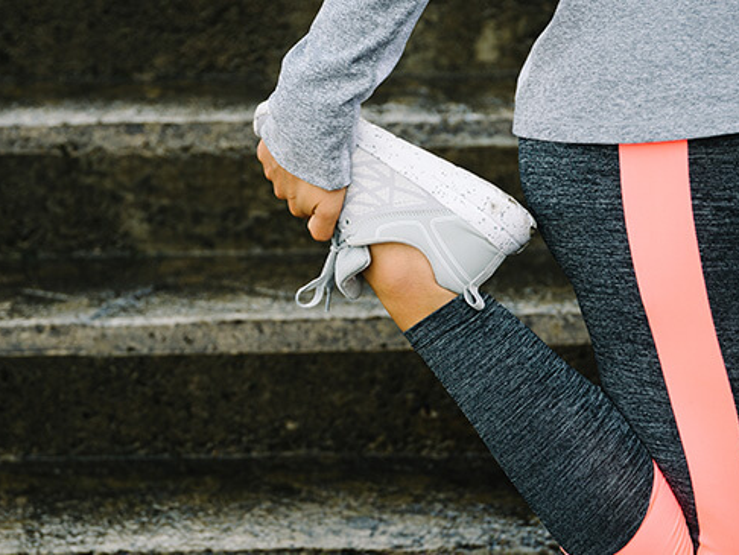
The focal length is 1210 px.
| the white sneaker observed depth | 1053 mm |
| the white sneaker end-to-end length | 260 mm |
